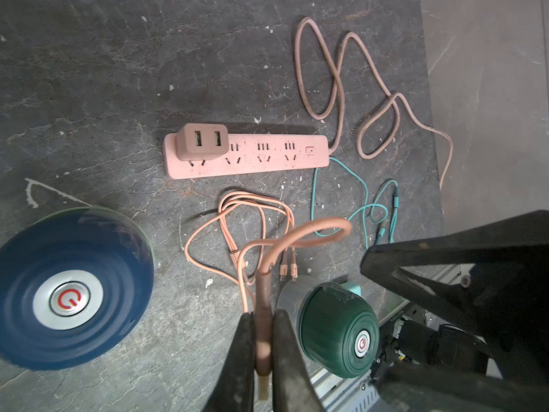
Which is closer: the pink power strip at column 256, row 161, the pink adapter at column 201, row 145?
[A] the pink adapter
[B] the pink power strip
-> A
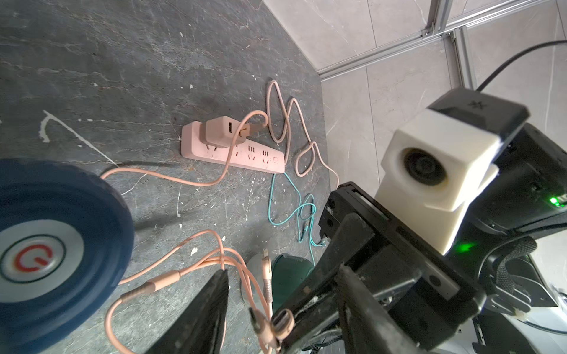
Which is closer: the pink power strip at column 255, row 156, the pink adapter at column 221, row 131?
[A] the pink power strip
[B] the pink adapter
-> B
